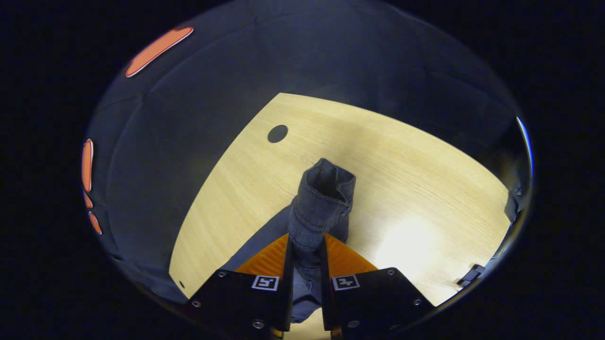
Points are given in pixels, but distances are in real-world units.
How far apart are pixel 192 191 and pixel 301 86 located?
528mm

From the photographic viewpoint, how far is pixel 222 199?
1.038 feet

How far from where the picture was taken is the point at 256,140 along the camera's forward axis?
0.36 m

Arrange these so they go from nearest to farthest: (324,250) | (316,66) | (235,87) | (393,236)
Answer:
(324,250) < (393,236) < (235,87) < (316,66)

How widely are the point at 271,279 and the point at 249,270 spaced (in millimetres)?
21

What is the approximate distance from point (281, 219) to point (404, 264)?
0.677 ft

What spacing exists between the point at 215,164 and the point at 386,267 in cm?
48.9

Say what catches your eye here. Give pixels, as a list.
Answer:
- jeans (319, 208)

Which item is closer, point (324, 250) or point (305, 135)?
point (324, 250)

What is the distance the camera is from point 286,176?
0.27 metres

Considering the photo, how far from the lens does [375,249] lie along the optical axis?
0.17 metres

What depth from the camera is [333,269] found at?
0.263ft

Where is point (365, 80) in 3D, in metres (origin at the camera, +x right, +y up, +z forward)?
(0.239, 0.408, 0.447)

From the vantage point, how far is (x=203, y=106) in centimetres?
26.4

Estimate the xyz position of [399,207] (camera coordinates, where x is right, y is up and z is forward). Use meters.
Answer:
(0.135, -0.054, 0.179)

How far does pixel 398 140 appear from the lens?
0.22 meters

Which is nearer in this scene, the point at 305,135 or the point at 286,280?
the point at 286,280

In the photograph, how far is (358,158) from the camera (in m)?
0.24
